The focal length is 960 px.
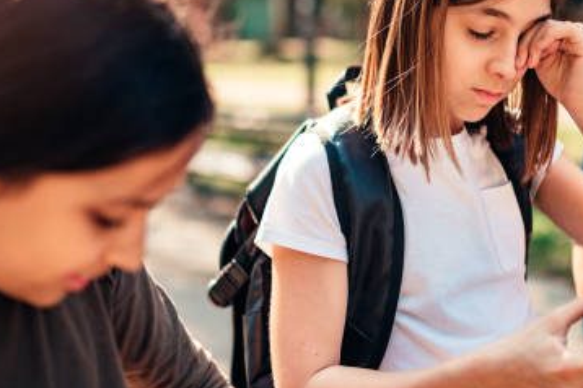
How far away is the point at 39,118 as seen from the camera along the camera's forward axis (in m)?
1.09

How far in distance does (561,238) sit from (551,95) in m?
5.44

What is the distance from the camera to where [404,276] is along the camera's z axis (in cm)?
177

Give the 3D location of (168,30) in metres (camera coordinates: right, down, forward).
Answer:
(-0.15, -0.20, 1.18)

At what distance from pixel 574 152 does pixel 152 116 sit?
10115mm

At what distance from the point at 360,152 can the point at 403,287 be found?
0.86ft

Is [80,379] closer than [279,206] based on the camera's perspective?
Yes

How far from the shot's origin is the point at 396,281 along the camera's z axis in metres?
1.74

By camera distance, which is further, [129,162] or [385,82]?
[385,82]

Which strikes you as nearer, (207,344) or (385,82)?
(385,82)

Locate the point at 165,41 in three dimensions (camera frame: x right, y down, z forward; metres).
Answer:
(-0.15, -0.18, 1.17)

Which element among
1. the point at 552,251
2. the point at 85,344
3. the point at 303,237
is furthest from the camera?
the point at 552,251

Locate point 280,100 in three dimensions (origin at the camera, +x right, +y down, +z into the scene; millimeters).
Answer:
(-211, -1881, 19377)

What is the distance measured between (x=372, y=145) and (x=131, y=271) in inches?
23.7

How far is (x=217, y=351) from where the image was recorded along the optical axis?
5.27 meters

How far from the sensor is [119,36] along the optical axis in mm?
1128

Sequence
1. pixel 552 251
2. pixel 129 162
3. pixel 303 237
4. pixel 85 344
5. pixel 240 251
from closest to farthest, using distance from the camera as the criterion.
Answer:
1. pixel 129 162
2. pixel 85 344
3. pixel 303 237
4. pixel 240 251
5. pixel 552 251

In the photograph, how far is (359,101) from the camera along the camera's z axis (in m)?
1.85

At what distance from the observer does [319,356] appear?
1.66m

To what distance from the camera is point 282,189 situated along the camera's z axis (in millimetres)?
1744

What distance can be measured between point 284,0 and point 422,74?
44336 mm

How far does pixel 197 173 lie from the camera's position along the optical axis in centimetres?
1087

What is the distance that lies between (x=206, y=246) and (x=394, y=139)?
19.8 ft
